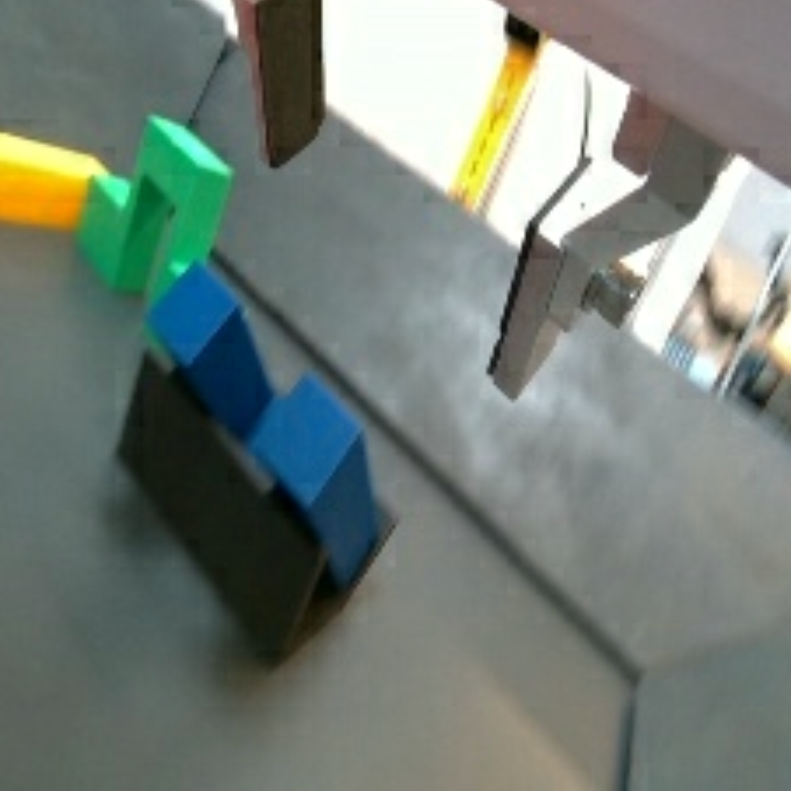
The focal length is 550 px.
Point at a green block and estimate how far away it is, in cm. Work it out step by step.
Pixel: (141, 236)
Edge pixels: (99, 270), (212, 151)
Size in the image = √((212 − 99)² + (270 − 151)²) = 164 px
Physical size ≈ 11.3 cm
Depth = focal length × physical size ÷ size in the image = 550 × 11.3 ÷ 164 = 37.9 cm
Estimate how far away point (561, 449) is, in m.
0.442
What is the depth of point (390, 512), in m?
0.295
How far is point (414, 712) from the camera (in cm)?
25.5
